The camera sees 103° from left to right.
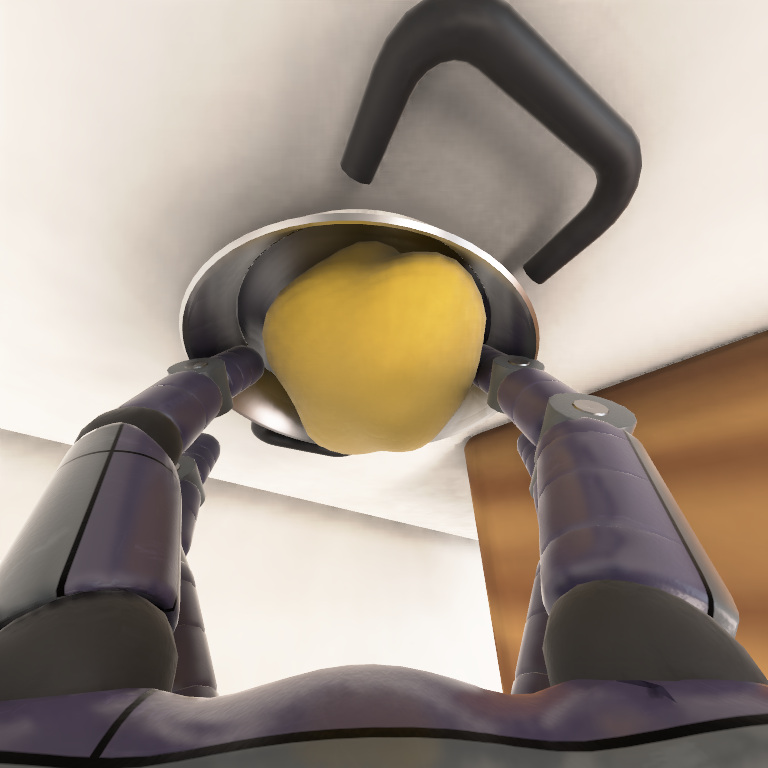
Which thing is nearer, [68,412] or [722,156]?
[722,156]

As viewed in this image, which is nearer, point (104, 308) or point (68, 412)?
point (104, 308)

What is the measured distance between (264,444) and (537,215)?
252 mm

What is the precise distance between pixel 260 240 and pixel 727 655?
11.4cm

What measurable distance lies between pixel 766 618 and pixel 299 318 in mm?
209

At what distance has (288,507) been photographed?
422 millimetres

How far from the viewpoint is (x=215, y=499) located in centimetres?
36.2

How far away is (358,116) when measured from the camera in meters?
0.073

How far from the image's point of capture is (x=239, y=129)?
89 millimetres

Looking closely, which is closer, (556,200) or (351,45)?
(351,45)

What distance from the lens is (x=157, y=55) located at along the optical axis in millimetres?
77

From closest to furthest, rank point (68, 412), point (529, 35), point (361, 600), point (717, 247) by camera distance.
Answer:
1. point (529, 35)
2. point (717, 247)
3. point (68, 412)
4. point (361, 600)

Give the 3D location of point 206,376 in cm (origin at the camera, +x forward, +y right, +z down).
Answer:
(11.1, -6.5, -0.3)

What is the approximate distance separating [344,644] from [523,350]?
0.462m

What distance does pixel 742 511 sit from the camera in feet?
0.433

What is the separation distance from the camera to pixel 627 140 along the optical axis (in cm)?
7.4

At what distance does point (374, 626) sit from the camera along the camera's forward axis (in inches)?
17.35

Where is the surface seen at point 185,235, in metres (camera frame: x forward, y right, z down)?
(0.115, -0.075, -0.056)

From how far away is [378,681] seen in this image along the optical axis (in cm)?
3.0

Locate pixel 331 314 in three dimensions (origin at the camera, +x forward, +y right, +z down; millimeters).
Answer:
(99, -17, -23)

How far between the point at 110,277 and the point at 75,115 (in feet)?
0.200

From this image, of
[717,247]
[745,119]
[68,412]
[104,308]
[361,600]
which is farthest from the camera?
[361,600]

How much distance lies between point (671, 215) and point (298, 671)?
1.647 feet
